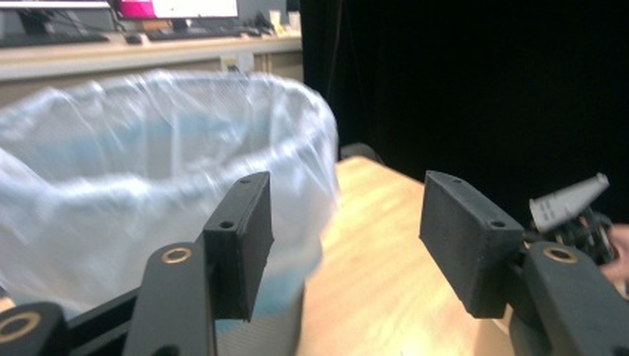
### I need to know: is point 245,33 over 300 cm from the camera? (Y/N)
N

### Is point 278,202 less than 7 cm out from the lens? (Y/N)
N

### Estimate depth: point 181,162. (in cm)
34.7 cm

